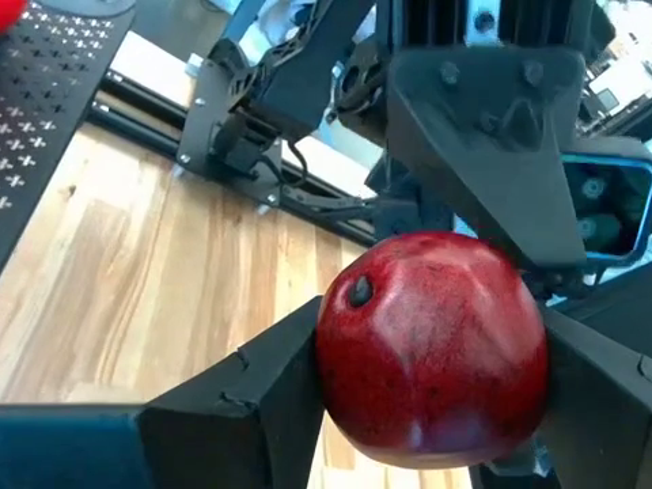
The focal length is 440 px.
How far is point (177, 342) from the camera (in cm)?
38.8
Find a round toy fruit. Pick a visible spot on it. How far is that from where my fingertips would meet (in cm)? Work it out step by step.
Where the fingertips would meet: at (424, 325), depth ≈ 11.0 cm
Round toy fruit: at (432, 345), depth ≈ 7.8 cm
Forward = object depth − fingertip depth = 7.8 − 11.0 = -3.2 cm
Right of the fingertips ≈ -0.1 cm
Down from the fingertips ≈ -0.2 cm
Straight-line distance = √(forward² + right² + down²) = √((-3.2)² + (-0.1)² + (-0.2)²) = 3.2 cm
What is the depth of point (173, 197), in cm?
46.9
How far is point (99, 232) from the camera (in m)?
0.393
